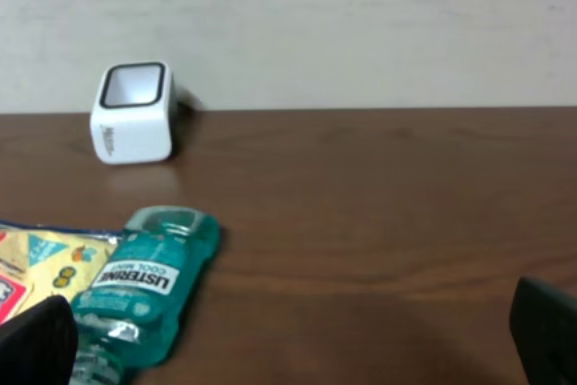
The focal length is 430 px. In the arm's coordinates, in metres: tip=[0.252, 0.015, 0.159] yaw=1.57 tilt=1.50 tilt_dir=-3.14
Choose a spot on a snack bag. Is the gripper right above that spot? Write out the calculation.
Snack bag: at (13, 268)
Going straight down, the gripper lands: below the image
Error right in the image ≈ -0.195 m
Error up in the image ≈ 0.162 m
Image right, in the arm's axes = (cos(yaw), sin(yaw)) = (cos(1.57), sin(1.57)) = (0.001, 1.000)
Image up, in the arm's axes = (-sin(yaw), cos(yaw)) = (-1.000, 0.001)
Move = error right · image right + error up · image up = -0.195 · (0.001, 1.000) + 0.162 · (-1.000, 0.001) = (-0.162, -0.195) m
New position = tip + move = (0.252, 0.015) + (-0.162, -0.195) = (0.090, -0.180) m
Length of the move = √((-0.162)² + (-0.195)²) = 0.254 m
Lined up (within 0.02 m)? 0.254 ≥ 0.02, so no
